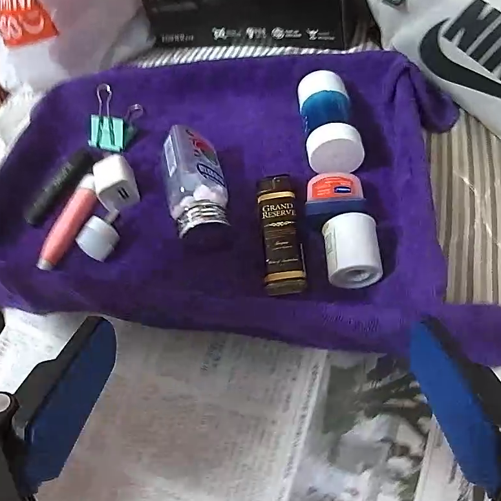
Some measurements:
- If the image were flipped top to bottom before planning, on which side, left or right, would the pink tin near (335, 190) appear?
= right
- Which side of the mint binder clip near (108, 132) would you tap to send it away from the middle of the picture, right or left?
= right
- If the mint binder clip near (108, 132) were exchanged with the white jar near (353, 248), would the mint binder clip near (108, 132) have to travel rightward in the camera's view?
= yes
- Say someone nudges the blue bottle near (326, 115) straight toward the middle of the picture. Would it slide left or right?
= left
